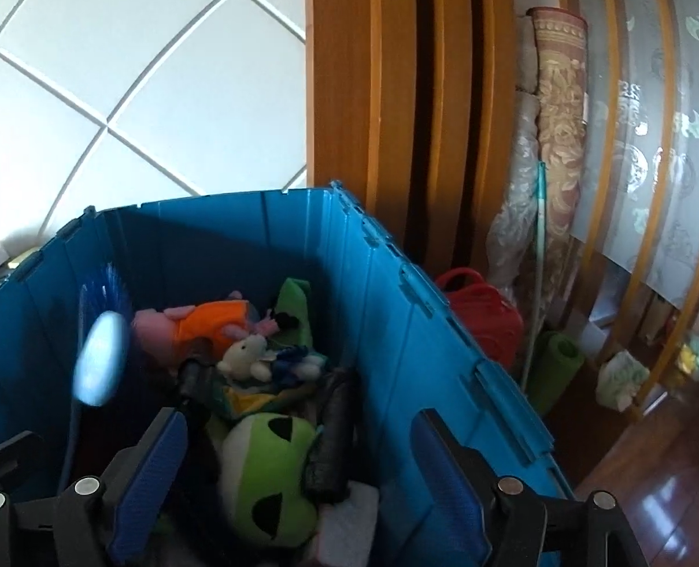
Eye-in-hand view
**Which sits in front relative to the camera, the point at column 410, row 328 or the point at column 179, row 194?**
The point at column 410, row 328.

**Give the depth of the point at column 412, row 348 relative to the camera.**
251 mm.

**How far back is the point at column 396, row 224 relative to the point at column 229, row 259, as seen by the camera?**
230 mm.

